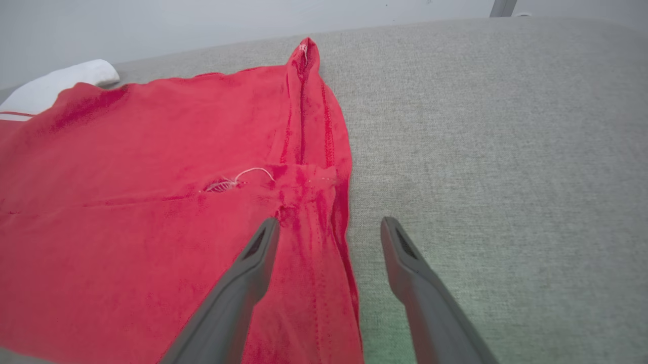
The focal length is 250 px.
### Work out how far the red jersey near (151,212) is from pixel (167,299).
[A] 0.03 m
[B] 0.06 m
B

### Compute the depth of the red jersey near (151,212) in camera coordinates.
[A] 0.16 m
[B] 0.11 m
A

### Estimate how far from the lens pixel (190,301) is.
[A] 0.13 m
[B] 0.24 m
A

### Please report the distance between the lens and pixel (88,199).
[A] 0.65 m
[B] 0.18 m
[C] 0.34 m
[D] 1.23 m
B

